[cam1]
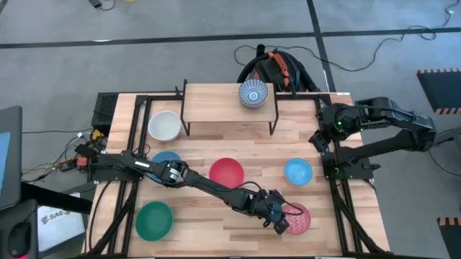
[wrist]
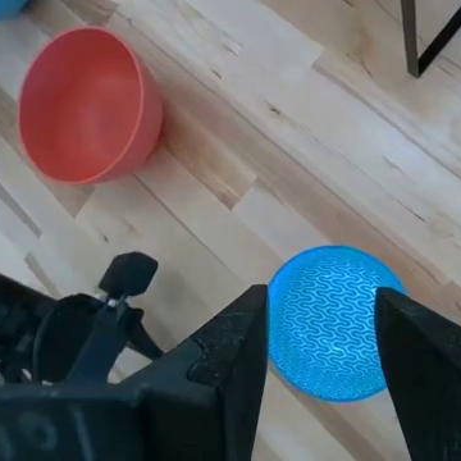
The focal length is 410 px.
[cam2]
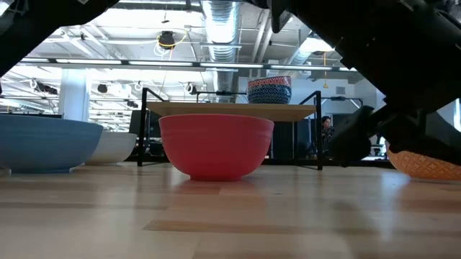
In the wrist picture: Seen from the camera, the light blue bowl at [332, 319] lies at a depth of 0.332 m.
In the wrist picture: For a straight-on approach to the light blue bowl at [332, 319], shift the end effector 0.023 m right and 0.127 m down.
